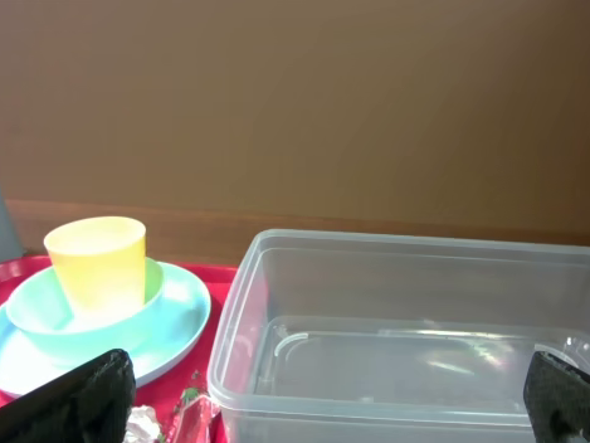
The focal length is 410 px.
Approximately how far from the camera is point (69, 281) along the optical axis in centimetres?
34.4

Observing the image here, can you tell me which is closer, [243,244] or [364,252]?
[364,252]

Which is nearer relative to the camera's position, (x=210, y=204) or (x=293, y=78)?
(x=293, y=78)

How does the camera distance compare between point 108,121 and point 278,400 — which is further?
point 108,121

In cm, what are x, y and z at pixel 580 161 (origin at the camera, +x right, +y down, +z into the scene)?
(41.3, -8.6, 55.3)

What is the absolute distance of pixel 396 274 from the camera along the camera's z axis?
349 millimetres

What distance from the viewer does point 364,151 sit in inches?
22.89

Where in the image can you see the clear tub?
(434, 335)

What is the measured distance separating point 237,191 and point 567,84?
19.13 inches

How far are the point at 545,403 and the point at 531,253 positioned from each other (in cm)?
28.9

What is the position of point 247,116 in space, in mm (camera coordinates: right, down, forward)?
(-66, -147, 578)

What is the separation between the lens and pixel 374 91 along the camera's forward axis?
1.787ft

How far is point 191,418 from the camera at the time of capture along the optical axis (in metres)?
0.287

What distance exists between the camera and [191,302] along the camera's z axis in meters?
0.389

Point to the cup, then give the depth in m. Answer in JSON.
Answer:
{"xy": [98, 264], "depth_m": 0.333}

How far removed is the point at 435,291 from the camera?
0.353m

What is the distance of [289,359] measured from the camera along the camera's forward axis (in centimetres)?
34.8

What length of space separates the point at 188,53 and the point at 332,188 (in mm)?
269

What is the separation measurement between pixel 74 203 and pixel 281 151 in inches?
12.96
